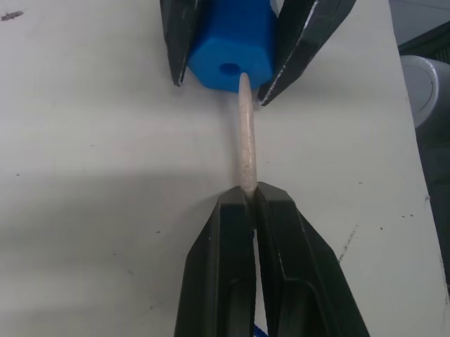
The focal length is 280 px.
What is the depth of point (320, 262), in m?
0.063
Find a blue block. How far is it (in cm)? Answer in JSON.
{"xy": [233, 45], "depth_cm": 8.3}
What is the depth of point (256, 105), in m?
0.112
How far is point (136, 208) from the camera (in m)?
0.096
